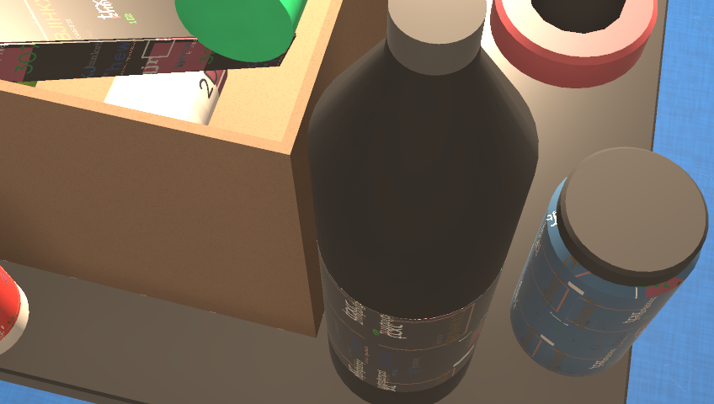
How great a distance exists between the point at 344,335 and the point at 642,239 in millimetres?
151

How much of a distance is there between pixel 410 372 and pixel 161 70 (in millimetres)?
230

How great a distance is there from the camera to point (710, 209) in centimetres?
131.6

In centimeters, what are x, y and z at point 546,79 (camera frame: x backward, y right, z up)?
(-62.6, 13.2, 8.5)

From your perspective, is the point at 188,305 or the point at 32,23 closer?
the point at 32,23

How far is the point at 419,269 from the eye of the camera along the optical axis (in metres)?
0.343

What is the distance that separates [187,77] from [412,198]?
0.958 feet

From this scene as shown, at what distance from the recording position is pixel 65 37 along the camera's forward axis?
1.556 ft

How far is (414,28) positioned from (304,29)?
0.397 metres

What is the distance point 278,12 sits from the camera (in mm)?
494

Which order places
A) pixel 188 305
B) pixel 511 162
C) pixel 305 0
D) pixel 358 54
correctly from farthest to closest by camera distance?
pixel 188 305 > pixel 305 0 > pixel 358 54 > pixel 511 162

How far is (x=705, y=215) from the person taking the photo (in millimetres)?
417

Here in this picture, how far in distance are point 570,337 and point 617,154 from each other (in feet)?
0.349

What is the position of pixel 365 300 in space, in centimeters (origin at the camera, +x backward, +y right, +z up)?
(-38.7, 0.4, -4.2)

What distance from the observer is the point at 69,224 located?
0.487 metres

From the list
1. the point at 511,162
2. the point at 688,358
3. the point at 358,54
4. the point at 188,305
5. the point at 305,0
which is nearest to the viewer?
the point at 511,162

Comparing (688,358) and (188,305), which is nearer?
(188,305)

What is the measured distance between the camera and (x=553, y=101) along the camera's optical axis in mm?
628

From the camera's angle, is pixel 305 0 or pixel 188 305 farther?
pixel 188 305

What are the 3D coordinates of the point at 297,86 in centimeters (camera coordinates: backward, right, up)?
(-63.2, -4.2, 8.1)

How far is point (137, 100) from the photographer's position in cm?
54.8

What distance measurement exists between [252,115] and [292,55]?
57 mm

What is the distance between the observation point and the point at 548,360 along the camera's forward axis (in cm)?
52.2
